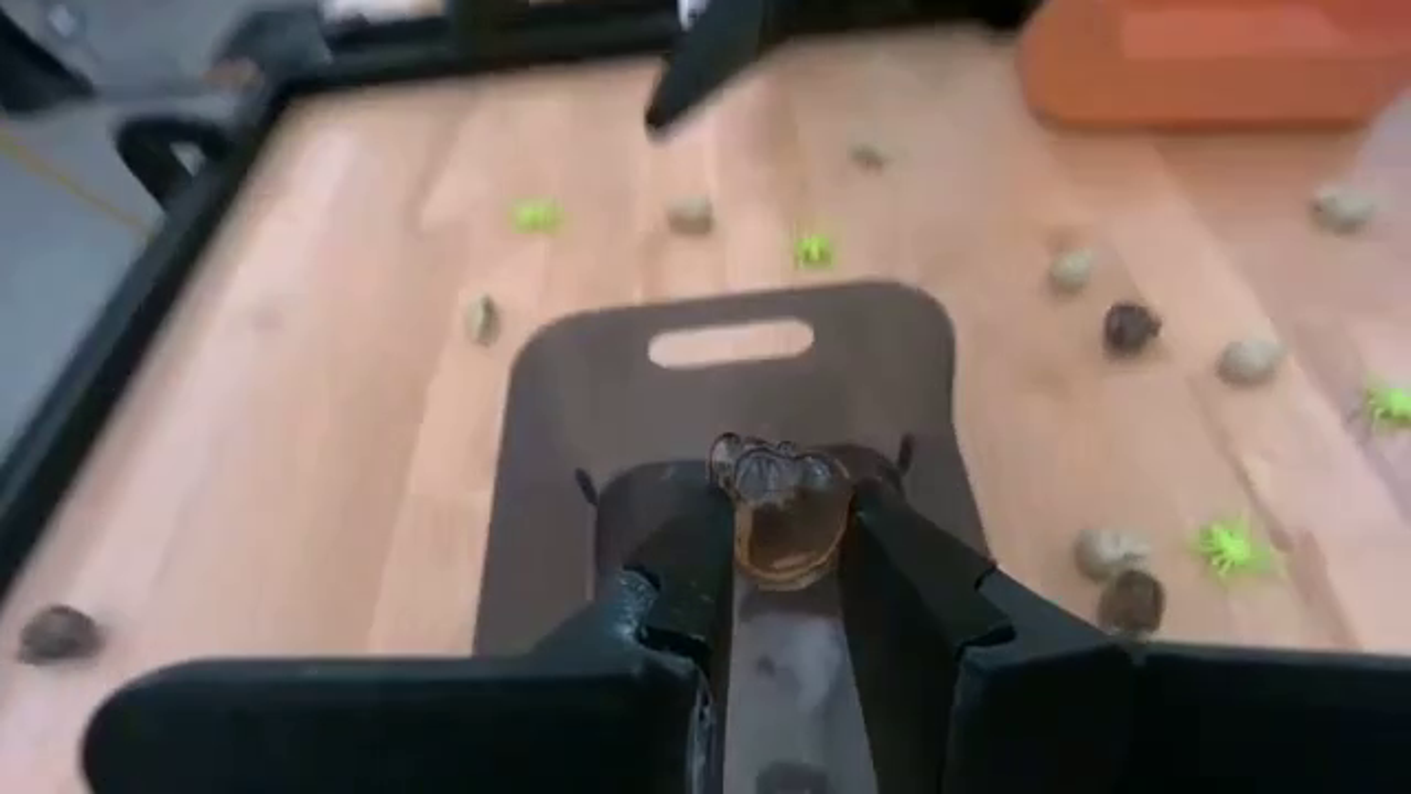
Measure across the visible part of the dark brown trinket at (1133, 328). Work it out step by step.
Physical size ≈ 2.4 cm
Endpoints: (1105, 328), (1160, 328)
Size in the image = 1160 − 1105 = 55 px
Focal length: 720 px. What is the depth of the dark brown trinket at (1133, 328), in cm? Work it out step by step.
Depth = focal length × physical size / size in the image = 720 × 2.4 / 55 = 31.4 cm
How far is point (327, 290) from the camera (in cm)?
38.8
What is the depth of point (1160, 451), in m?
0.277
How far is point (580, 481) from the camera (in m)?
0.273
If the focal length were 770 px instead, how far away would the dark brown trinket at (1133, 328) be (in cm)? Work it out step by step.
Depth = focal length × physical size / size in the image = 770 × 2.4 / 55 = 33.6 cm
